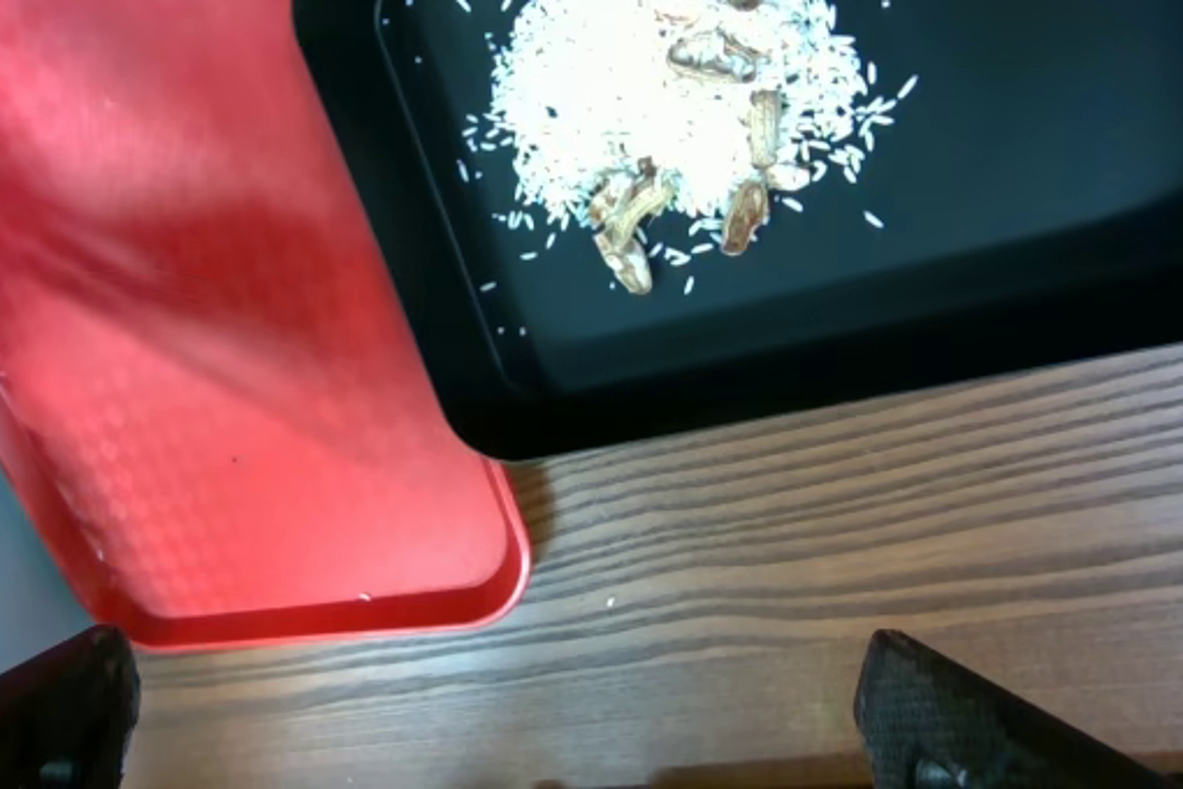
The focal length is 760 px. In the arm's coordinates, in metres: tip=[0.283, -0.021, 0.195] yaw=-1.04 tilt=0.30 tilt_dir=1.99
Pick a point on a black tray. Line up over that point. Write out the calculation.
Black tray: pixel (1051, 177)
Spot straight below the gripper: (665, 280)
Offset right in the picture ≈ 0.112 m
Offset up in the picture ≈ 0.042 m
Picture right, in the arm's axes = (cos(yaw), sin(yaw)) = (cos(-1.04), sin(-1.04)) = (0.506, -0.862)
Picture up, in the arm's axes = (-sin(yaw), cos(yaw)) = (0.862, 0.506)
Move = offset right · picture right + offset up · picture up = 0.112 · (0.506, -0.862) + 0.042 · (0.862, 0.506) = (0.093, -0.075) m
New position = tip + move = (0.283, -0.021) + (0.093, -0.075) = (0.376, -0.096) m
Distance to move = √(0.093² + (-0.075)²) = 0.119 m
Lined up already (within 0.02 m)? 0.119 ≥ 0.02, so no
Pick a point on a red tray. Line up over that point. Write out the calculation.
Red tray: pixel (63, 121)
Spot straight below the gripper: (665, 280)
Offset right in the picture ≈ -0.270 m
Offset up in the picture ≈ 0.050 m
Picture right, in the arm's axes = (cos(yaw), sin(yaw)) = (cos(-1.04), sin(-1.04)) = (0.506, -0.862)
Picture up, in the arm's axes = (-sin(yaw), cos(yaw)) = (0.862, 0.506)
Move = offset right · picture right + offset up · picture up = -0.270 · (0.506, -0.862) + 0.050 · (0.862, 0.506) = (-0.094, 0.258) m
New position = tip + move = (0.283, -0.021) + (-0.094, 0.258) = (0.189, 0.237) m
Distance to move = √((-0.094)² + 0.258²) = 0.275 m
Lined up already (within 0.02 m)? 0.275 ≥ 0.02, so no
